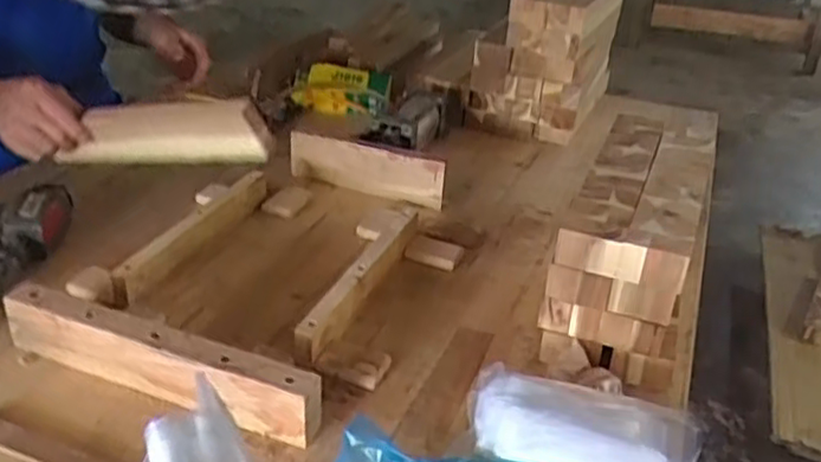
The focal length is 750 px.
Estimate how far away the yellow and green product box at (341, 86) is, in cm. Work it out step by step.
Endpoints: (293, 84), (389, 101)
True size ≈ 17.4 cm
Apparent size = √((389 - 293)² + (101 - 84)²) = 97 px
Depth = focal length · true size / apparent size = 750 · 17.4 / 97 = 134.5 cm
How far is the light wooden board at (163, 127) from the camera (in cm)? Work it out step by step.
Endpoints: (57, 151), (272, 148)
True size ≈ 24.0 cm
Apparent size = √((272 - 57)² + (151 - 148)²) = 215 px
Depth = focal length · true size / apparent size = 750 · 24.0 / 215 = 83.7 cm
